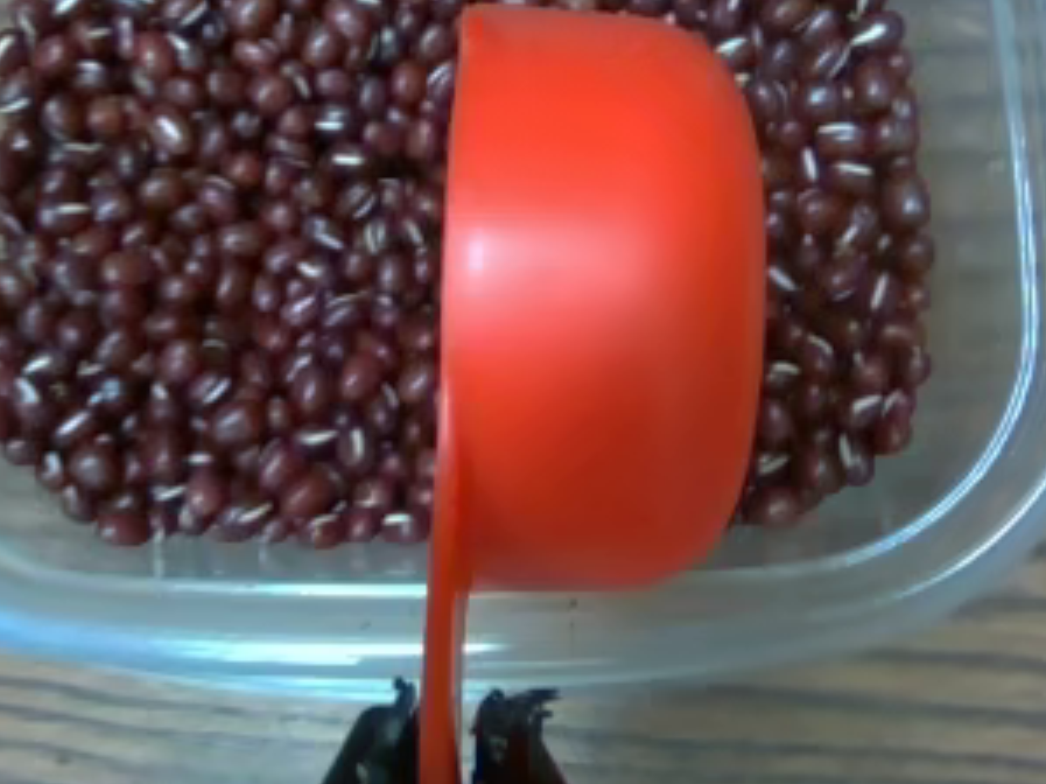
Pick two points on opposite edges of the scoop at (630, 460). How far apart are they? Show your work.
Actual span: about 2.6 cm
Endpoints: (440, 450), (744, 466)
Span in pixels = sqrt((744 - 440)^2 + (466 - 450)^2) = 304 px
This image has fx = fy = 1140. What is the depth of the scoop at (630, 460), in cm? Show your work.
Depth = focal length * actual span / span in pixels = 1140 * 2.6 / 304 = 9.8 cm
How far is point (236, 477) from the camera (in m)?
0.166
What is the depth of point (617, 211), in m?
0.090
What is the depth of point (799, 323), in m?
0.158
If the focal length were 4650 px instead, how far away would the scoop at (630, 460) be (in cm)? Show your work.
Depth = focal length * actual span / span in pixels = 4650 * 2.6 / 304 = 39.8 cm
